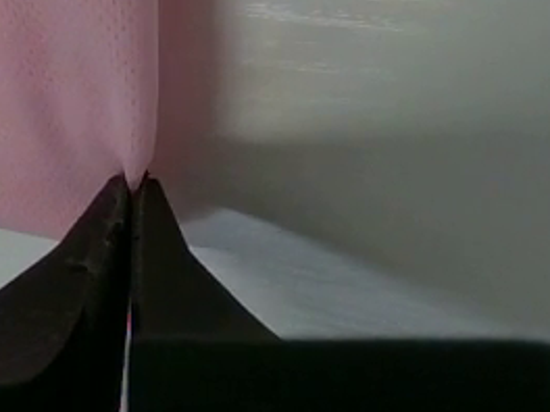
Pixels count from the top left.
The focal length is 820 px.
Find the distance between pixel (459, 127) and pixel (451, 390). Answer in centimetres.
=> 9.8
Pixel (396, 390) and pixel (186, 100): which is further from the camera?
=> pixel (186, 100)
So how far away from us is pixel (459, 127) in this picture in centimetres?
=> 12.9
